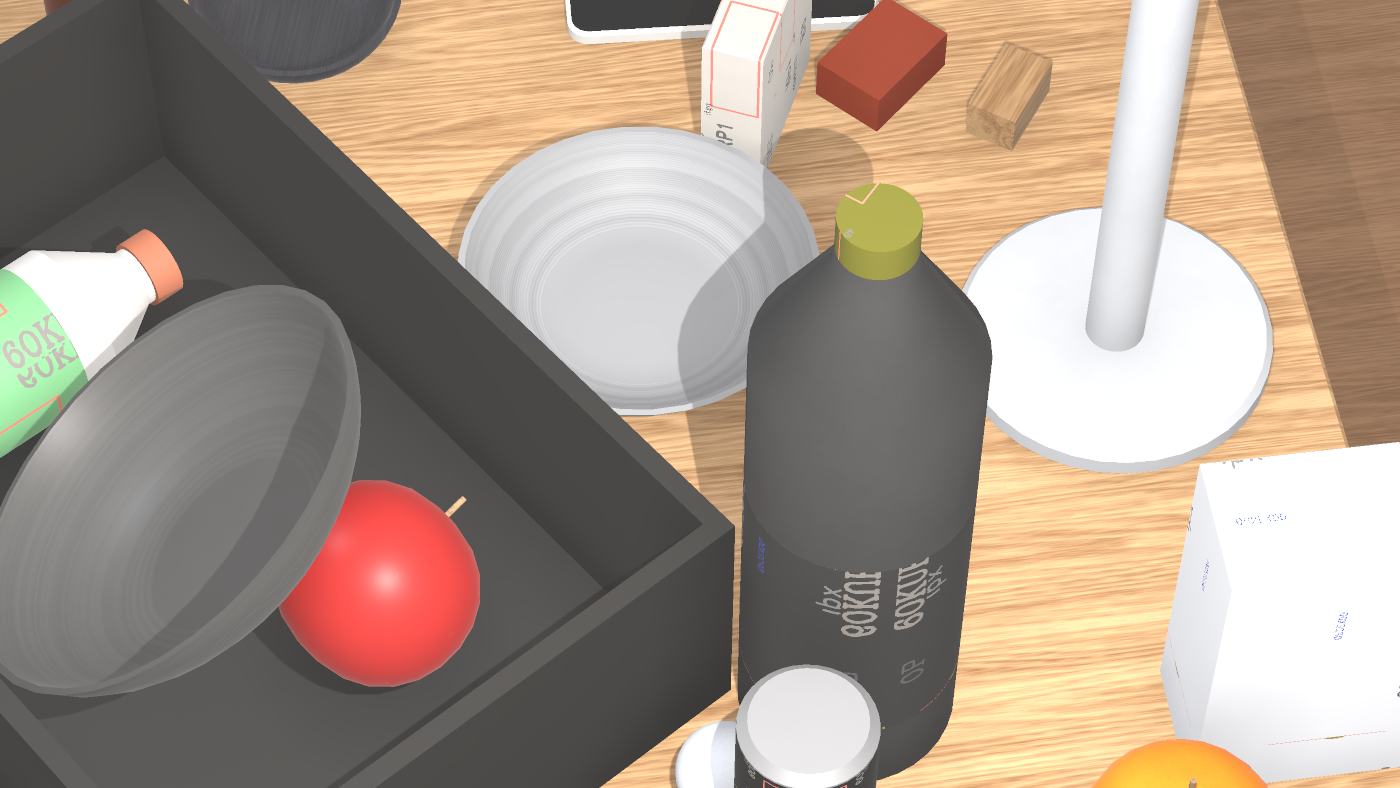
Q: distance camera the bowl near (640, 260)
(Unit: metres)
A: 1.75 m
Q: Is the block near (1009, 97) more than 4 m from where the picture was taken? Yes or no?
A: No
Q: Between the bottle near (864, 471) and the spot at (197, 75), what's the distance? (Unit: metres)
A: 0.41 m
Q: Depth to the bottle near (864, 471), please. (Unit: metres)
A: 1.43 m
Q: What depth would a depth sensor at the camera report for the spot at (1187, 508)? (Unit: metres)
A: 1.68 m
Q: Say whether the spot at (731, 333) is located less than 4 m from the camera that shot this. Yes or no?
A: Yes
Q: Please report the distance between the lens and the spot at (474, 235). (Unit: metres)
A: 1.73 m
Q: depth from camera for the spot at (355, 398)
(Unit: metres)
A: 1.52 m
